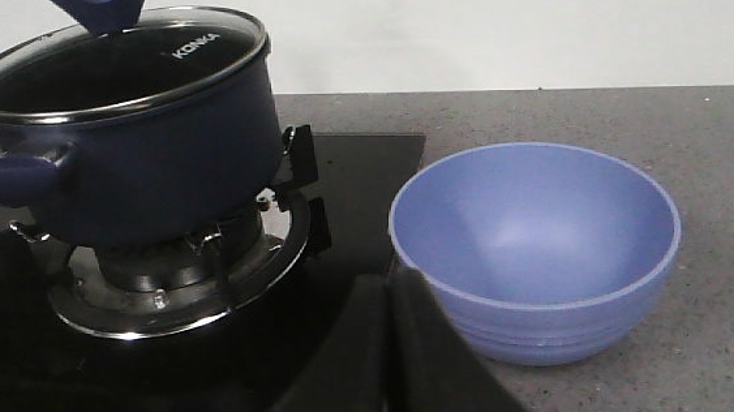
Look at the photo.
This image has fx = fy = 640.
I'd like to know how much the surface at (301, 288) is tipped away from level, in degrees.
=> 0 deg
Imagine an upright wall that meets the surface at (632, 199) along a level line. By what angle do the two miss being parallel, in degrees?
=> 12 deg
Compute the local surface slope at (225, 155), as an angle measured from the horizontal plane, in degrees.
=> 87 deg
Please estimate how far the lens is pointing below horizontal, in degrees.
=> 34 deg
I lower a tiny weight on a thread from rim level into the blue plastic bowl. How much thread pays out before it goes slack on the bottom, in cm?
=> 6.6 centimeters
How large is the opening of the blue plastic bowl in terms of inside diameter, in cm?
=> 14.4 centimeters
